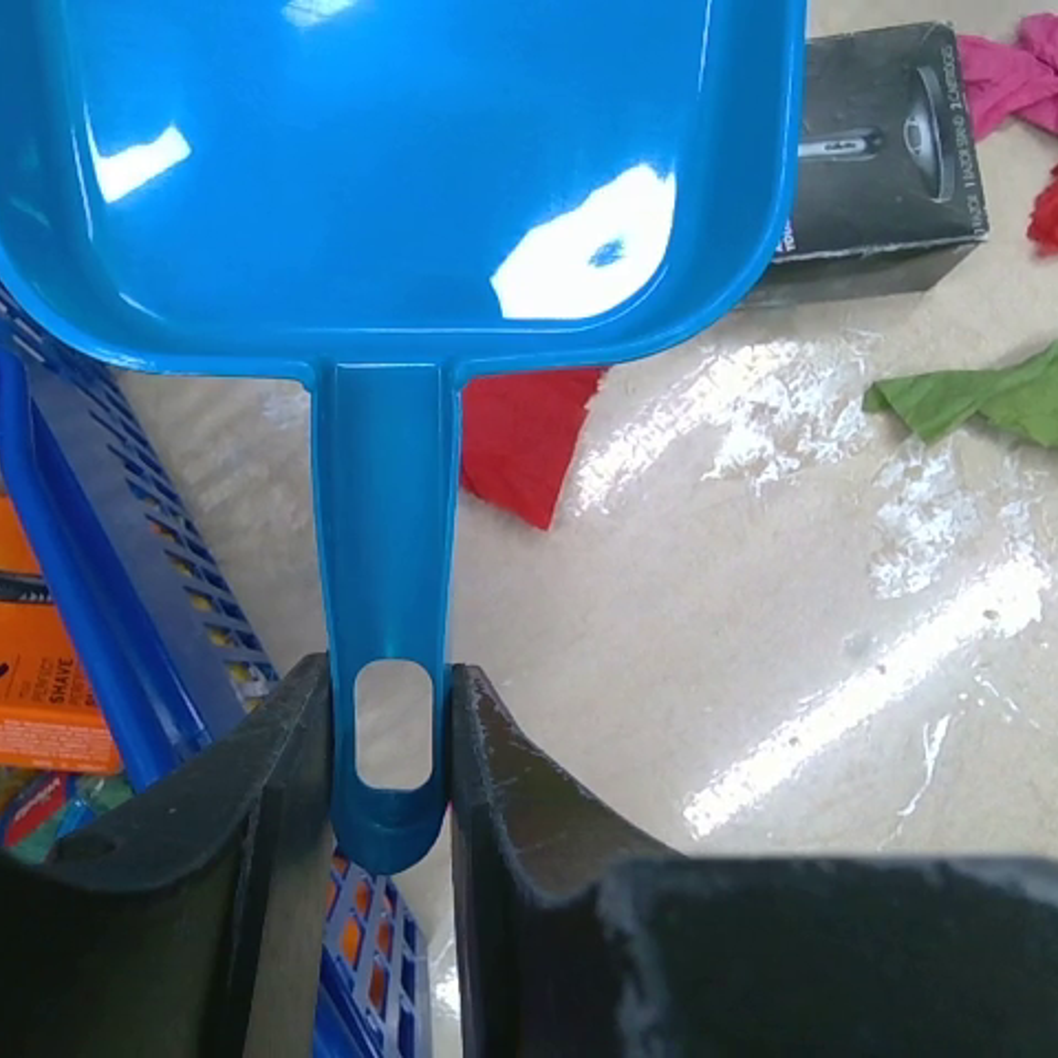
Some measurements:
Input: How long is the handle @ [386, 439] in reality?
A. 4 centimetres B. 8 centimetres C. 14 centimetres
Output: B
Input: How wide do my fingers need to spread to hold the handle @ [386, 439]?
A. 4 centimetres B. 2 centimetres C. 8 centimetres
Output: B
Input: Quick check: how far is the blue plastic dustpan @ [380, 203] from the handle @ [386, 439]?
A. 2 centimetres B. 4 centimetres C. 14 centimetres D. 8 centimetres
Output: B
